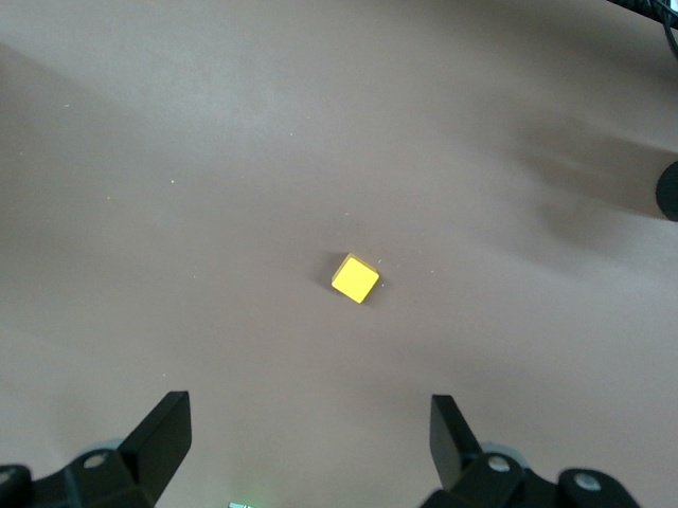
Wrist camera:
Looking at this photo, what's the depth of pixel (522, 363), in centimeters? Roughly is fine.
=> That's 64 cm.
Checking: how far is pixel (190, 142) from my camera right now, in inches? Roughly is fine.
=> Roughly 24 in from the viewpoint.
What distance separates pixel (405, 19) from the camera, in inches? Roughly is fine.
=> About 23 in from the camera.
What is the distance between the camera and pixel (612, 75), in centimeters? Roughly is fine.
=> Depth: 58 cm.
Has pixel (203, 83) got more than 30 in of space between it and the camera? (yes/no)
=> No.
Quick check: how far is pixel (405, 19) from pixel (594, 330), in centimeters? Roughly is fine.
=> roughly 55 cm
